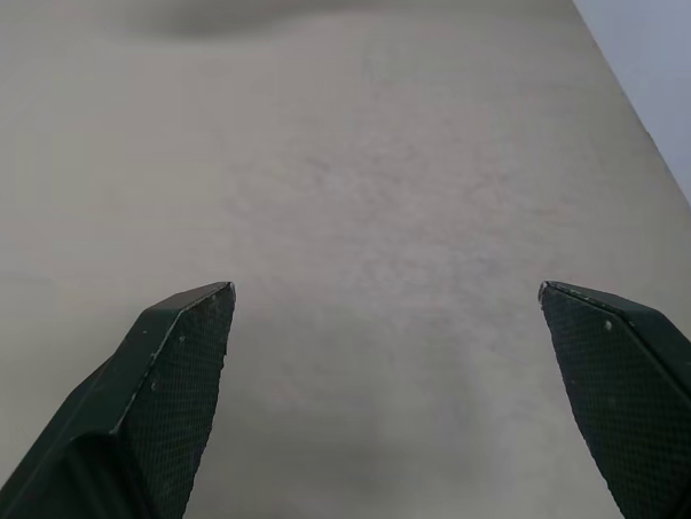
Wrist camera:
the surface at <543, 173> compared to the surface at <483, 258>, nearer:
The surface at <483, 258>.
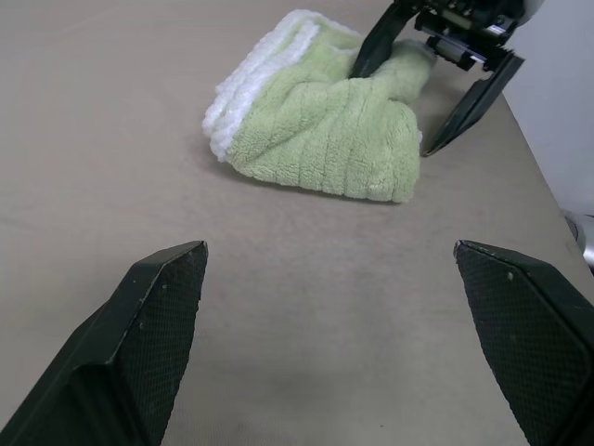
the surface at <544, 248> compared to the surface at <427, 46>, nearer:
The surface at <544, 248>.
